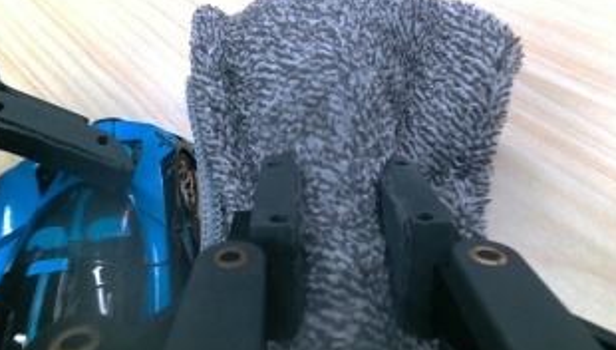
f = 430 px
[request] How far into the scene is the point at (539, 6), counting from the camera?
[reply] About 18.0 cm.
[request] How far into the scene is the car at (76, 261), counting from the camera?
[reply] About 11.8 cm.
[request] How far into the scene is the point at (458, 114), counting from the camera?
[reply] About 9.4 cm.
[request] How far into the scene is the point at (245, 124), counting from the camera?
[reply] About 9.9 cm.
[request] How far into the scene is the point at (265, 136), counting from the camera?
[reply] About 9.6 cm.
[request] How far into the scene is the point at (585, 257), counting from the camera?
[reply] About 13.5 cm.
